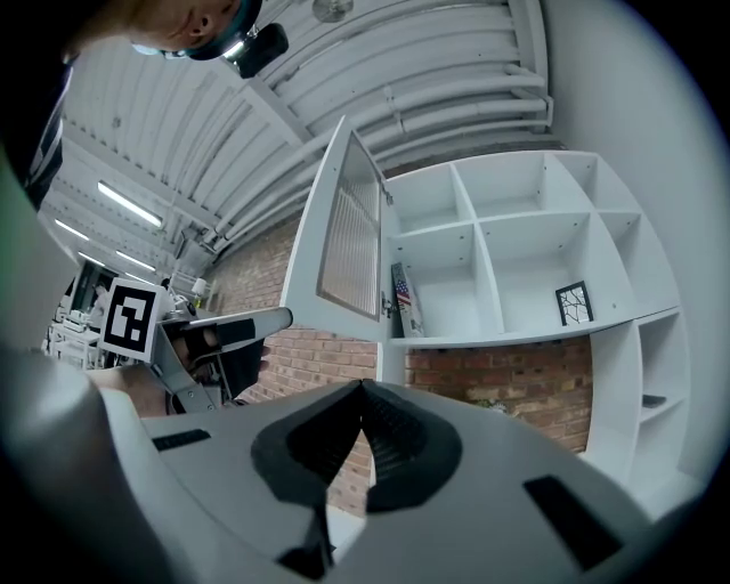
Q1. Is pixel x=281, y=285 or pixel x=420, y=316 the nearer one?
A1. pixel x=420, y=316

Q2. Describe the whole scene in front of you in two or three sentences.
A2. A white shelving unit stands mostly empty, with a few items on its shelves and a door with a ribbed, see-through panel swung open. Brick wall shows below and beside it, and the white ceiling has pipes and strip lights. A person wearing headgear with a light is partly visible at the top left, and another device with a black-and-white square marker is on the left.

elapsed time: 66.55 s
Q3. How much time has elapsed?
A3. 66.55 seconds have elapsed.

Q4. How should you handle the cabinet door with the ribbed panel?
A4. Swing it gently on its hinges.

Q5. Estimate depth: pixel x=503, y=290.
A5. ~20.5 inches

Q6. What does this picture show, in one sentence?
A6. A fisheye view from a gripper shows a white shelving unit with one cabinet door open, against a brick wall in a room with exposed ceiling pipes.

Q7. From this vantage point, how far off is the door seen at x=341, y=234?
A7. ~12.5 inches

Q8. Not the pixel distance, the real one: how far is the door seen at x=341, y=234 from pixel x=420, y=316?
A8. ~15.4 inches

